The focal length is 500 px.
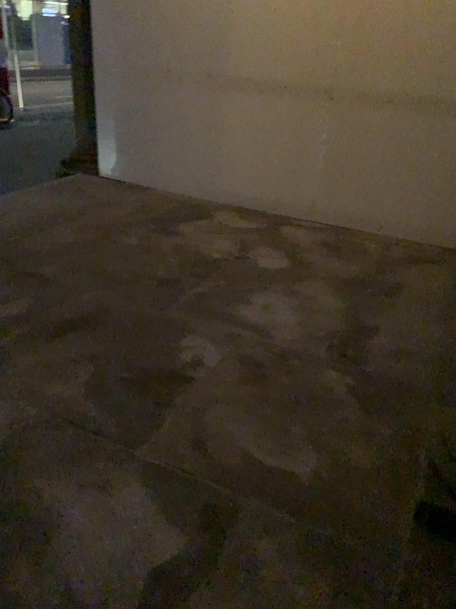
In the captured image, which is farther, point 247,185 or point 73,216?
point 247,185

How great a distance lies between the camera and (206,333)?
277cm

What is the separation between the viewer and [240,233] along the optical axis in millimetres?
4199

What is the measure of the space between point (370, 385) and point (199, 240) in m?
2.02

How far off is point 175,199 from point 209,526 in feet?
12.0

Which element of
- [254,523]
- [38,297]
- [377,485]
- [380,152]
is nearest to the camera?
[254,523]

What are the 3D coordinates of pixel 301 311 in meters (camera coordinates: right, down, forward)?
(0.45, 0.08, 3.06)

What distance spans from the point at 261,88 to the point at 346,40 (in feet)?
2.59

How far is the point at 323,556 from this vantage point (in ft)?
5.25

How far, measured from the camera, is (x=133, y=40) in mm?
4664

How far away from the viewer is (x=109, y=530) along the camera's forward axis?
5.35ft

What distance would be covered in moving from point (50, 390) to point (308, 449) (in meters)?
1.15

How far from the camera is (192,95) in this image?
4.62 metres

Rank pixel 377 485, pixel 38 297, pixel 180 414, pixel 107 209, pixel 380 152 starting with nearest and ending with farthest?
pixel 377 485 → pixel 180 414 → pixel 38 297 → pixel 380 152 → pixel 107 209

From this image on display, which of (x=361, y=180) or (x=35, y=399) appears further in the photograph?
(x=361, y=180)

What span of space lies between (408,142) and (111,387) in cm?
308

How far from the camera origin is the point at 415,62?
148 inches

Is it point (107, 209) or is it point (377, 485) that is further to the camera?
point (107, 209)

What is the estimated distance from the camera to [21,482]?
178 centimetres

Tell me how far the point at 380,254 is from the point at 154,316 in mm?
1996

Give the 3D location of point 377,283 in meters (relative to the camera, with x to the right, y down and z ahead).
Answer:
(1.04, -0.10, 3.48)

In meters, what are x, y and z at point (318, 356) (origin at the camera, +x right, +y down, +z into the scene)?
(0.48, 0.31, 2.63)

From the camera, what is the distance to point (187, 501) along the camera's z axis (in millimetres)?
1757
